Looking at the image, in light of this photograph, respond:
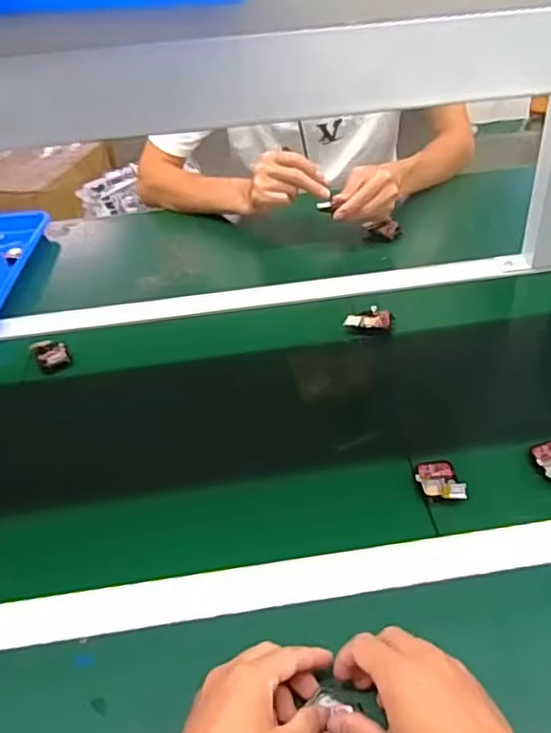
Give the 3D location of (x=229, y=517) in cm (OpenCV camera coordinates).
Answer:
(-4.2, 14.6, 61.2)

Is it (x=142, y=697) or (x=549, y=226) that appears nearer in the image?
(x=142, y=697)

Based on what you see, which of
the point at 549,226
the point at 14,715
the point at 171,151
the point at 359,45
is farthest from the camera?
the point at 171,151

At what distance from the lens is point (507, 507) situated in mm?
558

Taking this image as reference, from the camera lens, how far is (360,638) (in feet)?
1.371

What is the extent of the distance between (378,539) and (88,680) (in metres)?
0.264

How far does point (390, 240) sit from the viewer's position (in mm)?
936

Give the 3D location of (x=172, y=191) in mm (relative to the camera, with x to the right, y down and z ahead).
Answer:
(-157, -271, 1033)

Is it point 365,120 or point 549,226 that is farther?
point 365,120

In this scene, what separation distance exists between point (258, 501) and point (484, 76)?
16.76 inches

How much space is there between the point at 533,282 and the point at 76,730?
769 mm

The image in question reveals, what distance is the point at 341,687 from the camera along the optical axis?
0.444 metres

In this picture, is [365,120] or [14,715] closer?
[14,715]

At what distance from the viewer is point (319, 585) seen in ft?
1.718

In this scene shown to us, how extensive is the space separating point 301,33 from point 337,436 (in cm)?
104.6

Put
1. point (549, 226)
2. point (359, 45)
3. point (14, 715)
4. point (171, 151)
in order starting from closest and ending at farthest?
point (359, 45) < point (14, 715) < point (549, 226) < point (171, 151)

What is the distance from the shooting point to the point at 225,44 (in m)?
0.293

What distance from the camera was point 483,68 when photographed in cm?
31.0

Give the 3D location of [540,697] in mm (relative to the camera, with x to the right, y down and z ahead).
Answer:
(192, 240, 440)

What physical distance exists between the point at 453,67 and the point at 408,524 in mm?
383

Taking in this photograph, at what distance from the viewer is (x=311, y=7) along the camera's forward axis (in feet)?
0.959

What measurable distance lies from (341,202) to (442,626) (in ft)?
1.932

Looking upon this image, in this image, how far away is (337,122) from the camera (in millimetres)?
1074
